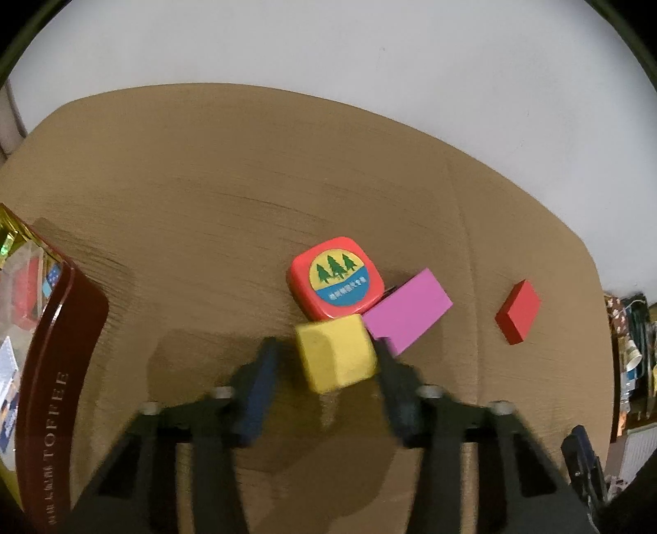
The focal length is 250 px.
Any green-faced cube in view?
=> no
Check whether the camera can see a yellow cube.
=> yes
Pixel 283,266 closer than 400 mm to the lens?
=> yes
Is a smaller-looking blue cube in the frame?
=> no
